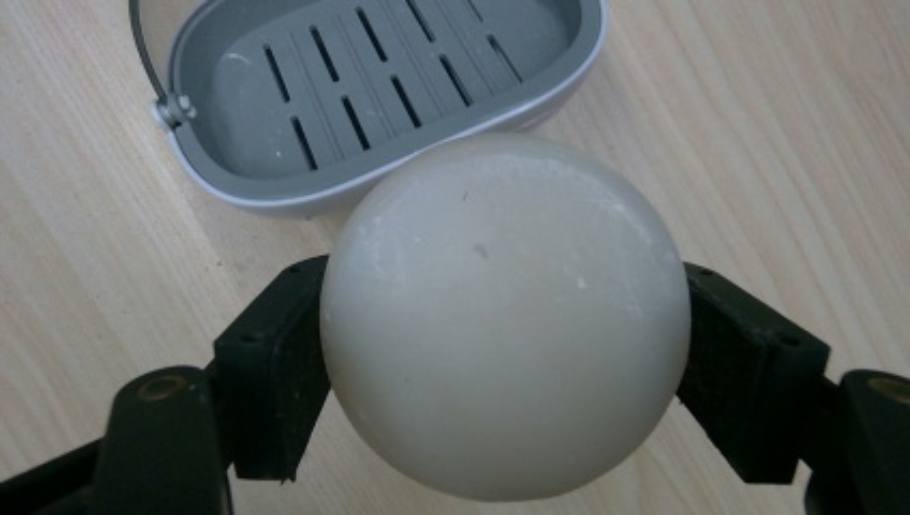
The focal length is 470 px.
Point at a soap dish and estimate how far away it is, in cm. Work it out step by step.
Pixel: (376, 89)
Edge pixels: (192, 104), (546, 104)
Apparent span = 546 - 192 = 354 px
Physical span ≈ 10.3 cm
Distance from the camera = focal length · physical span / apparent span = 470 · 10.3 / 354 = 13.7 cm
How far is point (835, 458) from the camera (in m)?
0.063
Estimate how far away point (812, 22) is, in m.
0.195
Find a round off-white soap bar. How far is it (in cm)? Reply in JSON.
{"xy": [505, 316], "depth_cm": 7.3}
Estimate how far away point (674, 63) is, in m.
0.190
